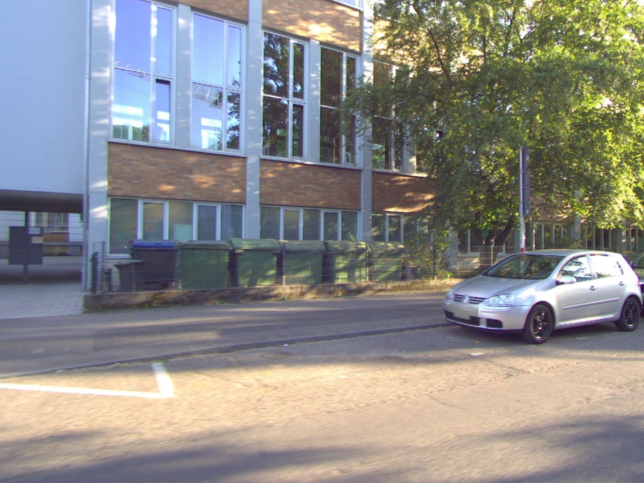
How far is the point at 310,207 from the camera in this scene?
16.3 metres

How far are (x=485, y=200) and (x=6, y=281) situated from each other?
15948 mm

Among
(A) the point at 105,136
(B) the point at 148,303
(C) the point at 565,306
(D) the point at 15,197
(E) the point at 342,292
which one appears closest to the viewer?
(C) the point at 565,306

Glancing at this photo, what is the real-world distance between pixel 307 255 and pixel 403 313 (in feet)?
12.4

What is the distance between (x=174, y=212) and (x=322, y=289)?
5.73 metres

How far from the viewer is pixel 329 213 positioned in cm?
1656

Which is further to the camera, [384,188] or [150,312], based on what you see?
[384,188]

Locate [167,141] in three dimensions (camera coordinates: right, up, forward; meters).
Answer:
(-4.86, 3.06, 14.12)

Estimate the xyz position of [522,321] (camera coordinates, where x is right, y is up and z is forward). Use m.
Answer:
(3.15, -1.21, 6.59)

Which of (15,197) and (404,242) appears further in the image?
(15,197)

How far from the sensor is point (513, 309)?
6.49m

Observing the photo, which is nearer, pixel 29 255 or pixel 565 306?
pixel 565 306

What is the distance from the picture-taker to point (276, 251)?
11.5 m

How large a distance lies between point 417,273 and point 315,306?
15.5 feet

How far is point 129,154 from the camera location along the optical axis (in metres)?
13.5

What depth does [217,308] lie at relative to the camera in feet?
31.4

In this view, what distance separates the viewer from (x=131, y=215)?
13720mm

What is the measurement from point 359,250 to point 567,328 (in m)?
6.00

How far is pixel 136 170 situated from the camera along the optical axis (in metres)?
13.6

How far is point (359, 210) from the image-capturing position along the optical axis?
17.0 metres

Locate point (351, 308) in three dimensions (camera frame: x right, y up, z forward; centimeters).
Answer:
(67, -144, 965)

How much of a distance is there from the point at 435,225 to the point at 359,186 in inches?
135

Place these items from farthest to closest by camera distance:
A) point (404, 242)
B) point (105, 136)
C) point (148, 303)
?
point (404, 242) > point (105, 136) > point (148, 303)
